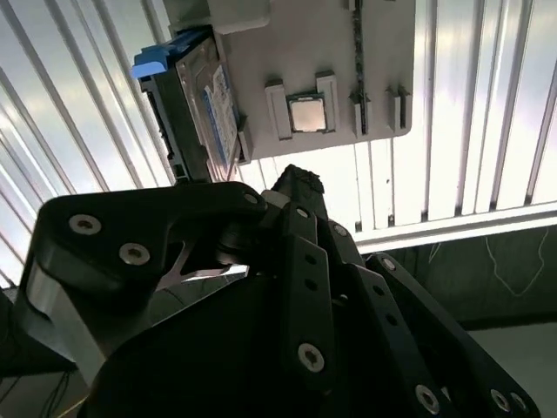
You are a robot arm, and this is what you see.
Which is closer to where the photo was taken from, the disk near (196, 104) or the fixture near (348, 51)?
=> the disk
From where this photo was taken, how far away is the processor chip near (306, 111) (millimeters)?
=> 326 mm
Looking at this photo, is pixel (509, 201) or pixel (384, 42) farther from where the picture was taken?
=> pixel (509, 201)
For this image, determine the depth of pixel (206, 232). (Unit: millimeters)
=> 105 mm
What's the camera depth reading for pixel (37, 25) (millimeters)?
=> 299 mm
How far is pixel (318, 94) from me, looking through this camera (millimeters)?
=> 317 mm
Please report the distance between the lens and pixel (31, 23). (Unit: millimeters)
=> 298 mm
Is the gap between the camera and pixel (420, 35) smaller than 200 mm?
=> no
